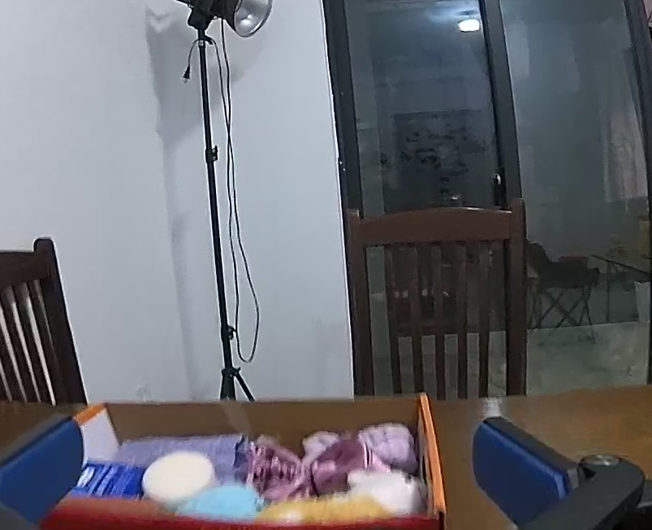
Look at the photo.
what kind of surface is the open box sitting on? a brown wooden table
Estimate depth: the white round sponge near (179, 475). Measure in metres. 0.45 metres
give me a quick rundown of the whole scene An open box with orange edges sits on a wooden table, filled with soft-looking items in purple, pink, white, light blue and yellow, plus a blue packet. Two blue gripper fingers reach in from the left and right edges. Behind the table are dark wooden chairs, a lamp on a black stand against a white wall, and a dark-framed glass sliding door.
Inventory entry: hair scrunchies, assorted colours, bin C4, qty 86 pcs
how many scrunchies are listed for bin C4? The entry lists 86 pcs.
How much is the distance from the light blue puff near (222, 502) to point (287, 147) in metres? 1.69 metres
